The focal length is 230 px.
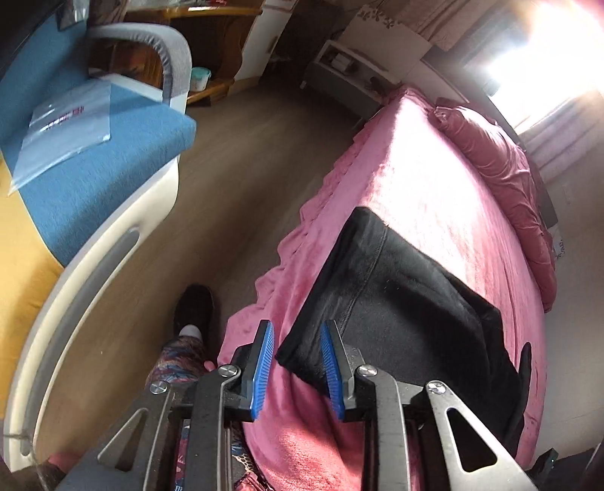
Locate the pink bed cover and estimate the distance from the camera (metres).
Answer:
(427,181), 0.403 metres

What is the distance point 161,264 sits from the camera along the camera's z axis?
0.552m

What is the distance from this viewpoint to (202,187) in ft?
2.275

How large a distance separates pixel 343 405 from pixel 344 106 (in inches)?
62.44

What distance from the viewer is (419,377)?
0.207m

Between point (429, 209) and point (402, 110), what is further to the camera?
point (402, 110)

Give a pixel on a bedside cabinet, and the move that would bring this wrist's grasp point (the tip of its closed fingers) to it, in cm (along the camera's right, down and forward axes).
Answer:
(340, 72), offset (27.5, -125.5, 96.8)

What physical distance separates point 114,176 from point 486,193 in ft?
3.831

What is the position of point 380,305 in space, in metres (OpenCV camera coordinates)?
(0.084, 0.042, 0.222)

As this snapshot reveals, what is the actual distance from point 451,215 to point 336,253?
0.331 meters

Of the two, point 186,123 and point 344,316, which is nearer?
point 344,316

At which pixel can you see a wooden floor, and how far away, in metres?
(242, 178), 0.773 metres

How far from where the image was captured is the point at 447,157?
586 millimetres

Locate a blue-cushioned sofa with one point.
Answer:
[94,178]

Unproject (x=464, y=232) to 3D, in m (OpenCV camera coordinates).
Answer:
(0.351, -0.066, 0.395)

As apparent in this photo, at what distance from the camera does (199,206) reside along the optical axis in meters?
0.663

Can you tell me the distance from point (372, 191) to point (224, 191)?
54.7 centimetres

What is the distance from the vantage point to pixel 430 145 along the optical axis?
54.7cm

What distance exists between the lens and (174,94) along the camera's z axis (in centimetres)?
34.6

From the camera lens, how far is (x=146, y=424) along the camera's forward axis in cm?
4.6

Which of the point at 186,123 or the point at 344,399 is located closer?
the point at 344,399
